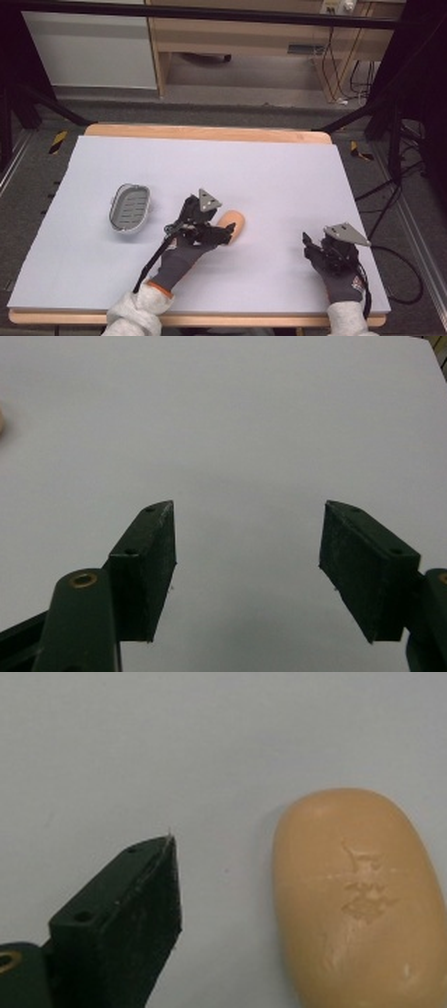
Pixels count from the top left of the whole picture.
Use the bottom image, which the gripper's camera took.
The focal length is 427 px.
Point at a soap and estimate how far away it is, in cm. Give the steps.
Pixel: (365, 914)
Endpoints: (278, 932), (442, 898)
Apparent size = sqrt((442 - 278)^2 + (932 - 898)^2) = 167 px
Actual size: about 5.5 cm
Distance = focal length * actual size / apparent size = 427 * 5.5 / 167 = 14.1 cm
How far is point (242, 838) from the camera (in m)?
0.178
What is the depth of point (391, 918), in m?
0.134
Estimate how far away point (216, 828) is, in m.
0.181
